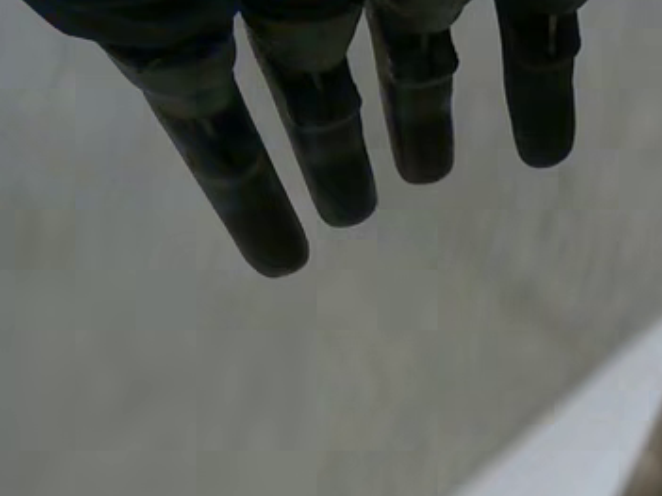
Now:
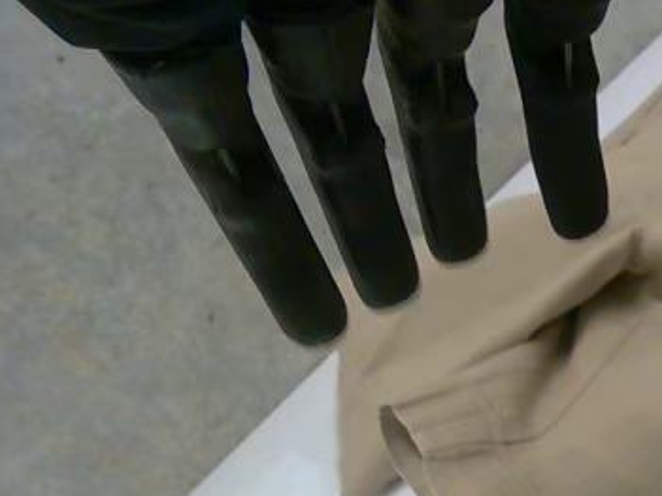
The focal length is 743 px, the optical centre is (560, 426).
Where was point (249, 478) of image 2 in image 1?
out of view
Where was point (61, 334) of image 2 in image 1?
[189, 483]
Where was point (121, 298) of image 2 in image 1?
[248, 450]
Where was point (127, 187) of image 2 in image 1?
[265, 345]
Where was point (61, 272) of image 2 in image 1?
[196, 424]
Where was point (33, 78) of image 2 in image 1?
[195, 246]
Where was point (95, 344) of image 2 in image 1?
[219, 493]
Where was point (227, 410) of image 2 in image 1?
out of view
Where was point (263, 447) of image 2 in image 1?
out of view
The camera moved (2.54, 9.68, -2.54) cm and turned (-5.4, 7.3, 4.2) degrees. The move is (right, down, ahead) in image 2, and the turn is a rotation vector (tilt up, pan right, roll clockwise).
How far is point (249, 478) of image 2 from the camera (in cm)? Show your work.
Same point in image 1: out of view, so can't triangulate
Depth by eye ≈ 63.4 cm
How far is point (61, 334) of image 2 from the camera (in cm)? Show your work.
Same point in image 1: (189, 483)
Lens distortion: small
Without the rotation = (189, 483) rotated by (5.4, -7.3, -4.2) degrees = (67, 447)
Parallax in y = 447 - 334 = 113 px
Pixels from centre = 447 - 426 = 21 px
Depth = (focal length · move down - pixels from centre · move ahead) / parallax = (743 · 9.68 - 21 · (-2.54)) / 113 = (7192.24 - (-53.34)) / 113 = 7245.58 / 113 = 64.1 cm
